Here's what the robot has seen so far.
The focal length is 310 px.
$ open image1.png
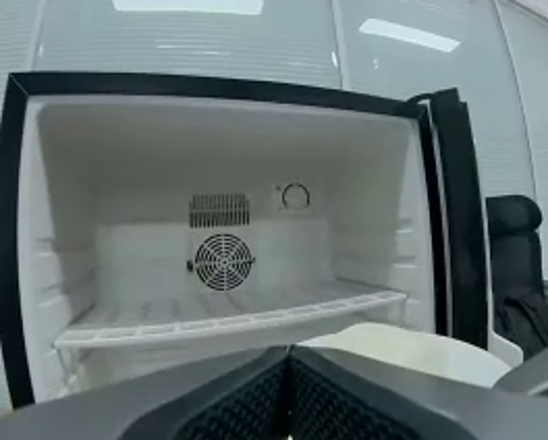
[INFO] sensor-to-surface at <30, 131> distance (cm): 19.4
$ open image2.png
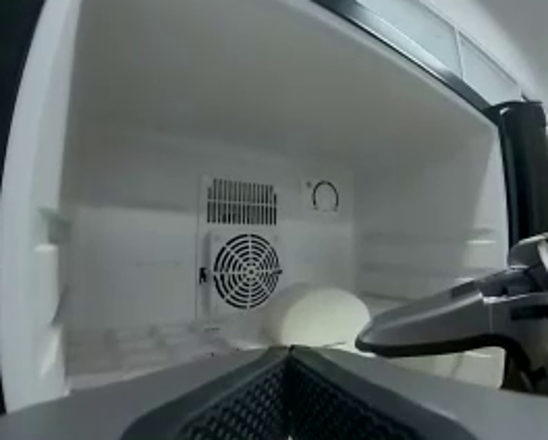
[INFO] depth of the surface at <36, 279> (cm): 8.3
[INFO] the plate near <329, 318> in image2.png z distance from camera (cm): 20.2
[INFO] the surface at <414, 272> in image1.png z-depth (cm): 31.7
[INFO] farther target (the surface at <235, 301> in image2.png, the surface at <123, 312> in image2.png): surface at <235, 301> in image2.png
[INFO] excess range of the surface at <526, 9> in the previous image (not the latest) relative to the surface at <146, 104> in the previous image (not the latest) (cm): 118.9
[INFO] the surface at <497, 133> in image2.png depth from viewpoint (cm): 26.9
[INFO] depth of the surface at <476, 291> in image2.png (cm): 14.5
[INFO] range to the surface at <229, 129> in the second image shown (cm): 27.3
